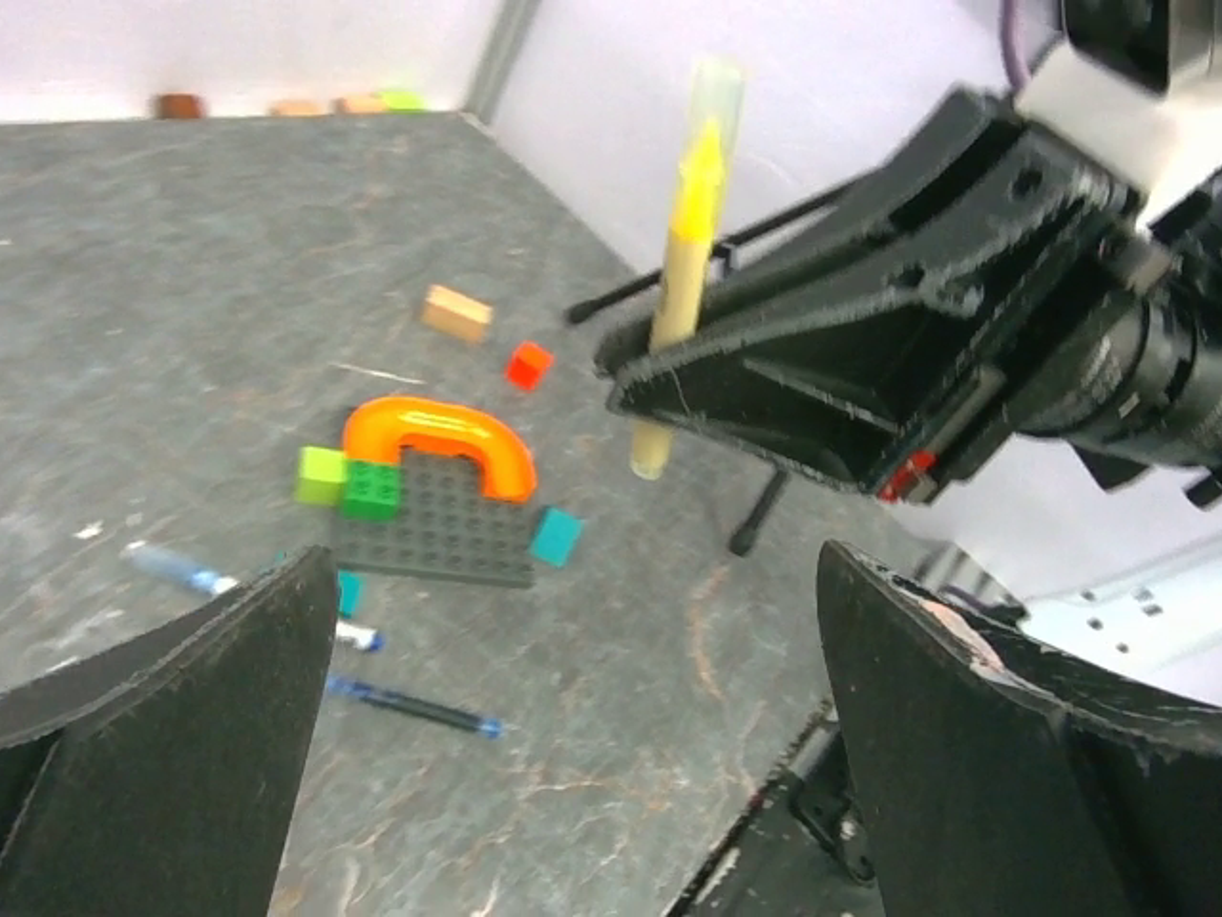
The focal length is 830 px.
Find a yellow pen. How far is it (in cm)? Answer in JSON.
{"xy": [688, 220], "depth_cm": 19.6}
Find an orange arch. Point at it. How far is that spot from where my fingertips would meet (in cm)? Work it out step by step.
Where the fingertips would meet: at (575, 564), depth ≈ 14.9 cm
Orange arch: at (396, 421), depth ≈ 54.3 cm
Forward = object depth - fingertip depth = 54.3 - 14.9 = 39.4 cm
Right of the fingertips ≈ -12.3 cm
Down from the fingertips ≈ -4.5 cm
Distance = √(forward² + right² + down²) = √(39.4² + (-12.3)² + (-4.5)²) = 41.5 cm
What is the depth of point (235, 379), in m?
0.542
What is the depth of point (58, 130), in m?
0.617
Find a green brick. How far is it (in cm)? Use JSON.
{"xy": [373, 488], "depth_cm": 49.8}
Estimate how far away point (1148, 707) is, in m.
0.077
